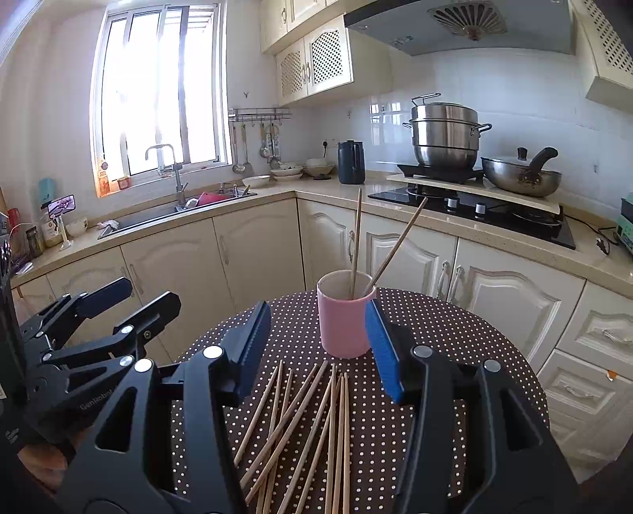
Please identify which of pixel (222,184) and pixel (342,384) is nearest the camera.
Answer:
pixel (342,384)
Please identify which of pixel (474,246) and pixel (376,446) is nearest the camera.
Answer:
pixel (376,446)
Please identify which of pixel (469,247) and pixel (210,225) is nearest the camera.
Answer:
pixel (469,247)
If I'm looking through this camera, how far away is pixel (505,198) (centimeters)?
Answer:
58.5
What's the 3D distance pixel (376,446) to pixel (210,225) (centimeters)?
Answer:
103.4
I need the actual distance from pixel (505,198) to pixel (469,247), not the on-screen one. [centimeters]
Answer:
21.4
